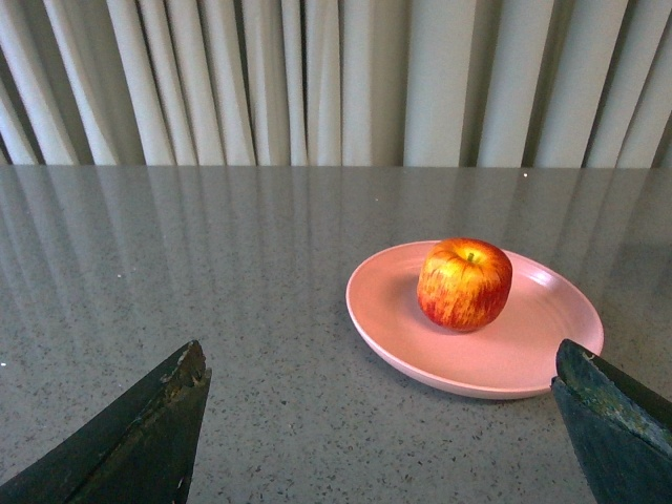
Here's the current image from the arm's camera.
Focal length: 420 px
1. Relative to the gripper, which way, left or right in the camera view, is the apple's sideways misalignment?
Right
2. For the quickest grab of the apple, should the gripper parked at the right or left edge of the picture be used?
Right
